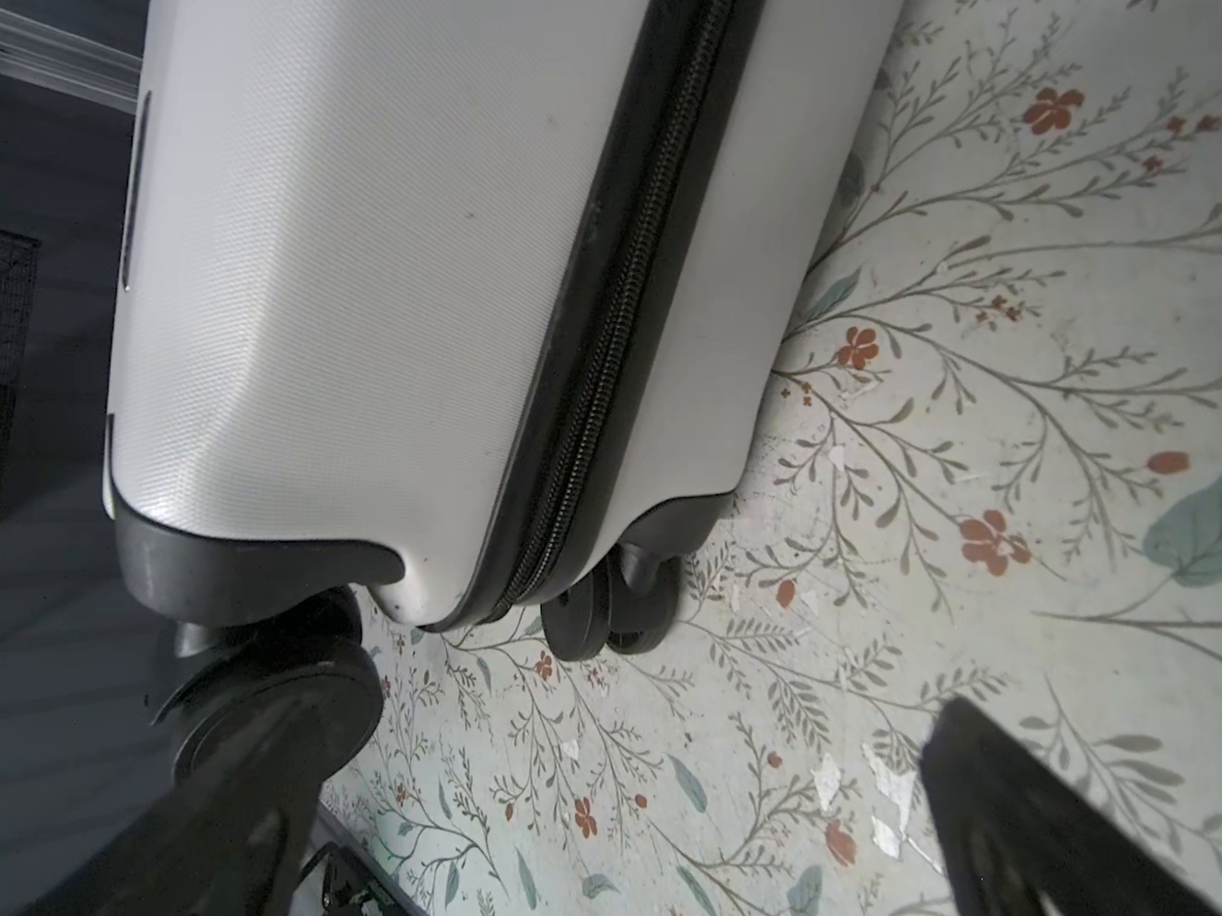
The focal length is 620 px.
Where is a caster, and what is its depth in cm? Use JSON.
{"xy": [616, 610], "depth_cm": 26.4}
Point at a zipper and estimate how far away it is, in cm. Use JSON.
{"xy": [561, 491], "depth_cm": 18.5}
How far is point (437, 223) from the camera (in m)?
0.138
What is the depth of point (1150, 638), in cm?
16.2
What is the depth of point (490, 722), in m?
0.402
